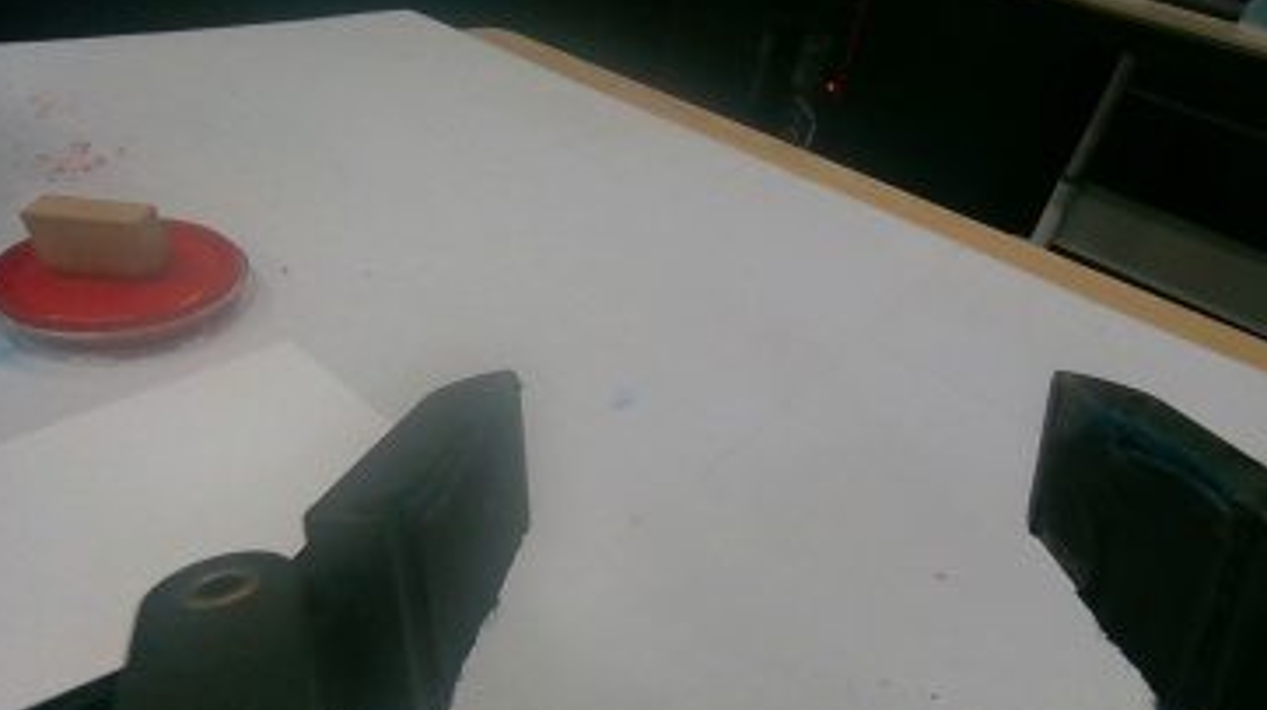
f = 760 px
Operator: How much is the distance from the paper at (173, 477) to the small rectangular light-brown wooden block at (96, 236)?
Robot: 103 millimeters
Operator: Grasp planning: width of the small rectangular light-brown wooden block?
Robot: 26 millimeters
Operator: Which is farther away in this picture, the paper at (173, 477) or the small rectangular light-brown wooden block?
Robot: the small rectangular light-brown wooden block
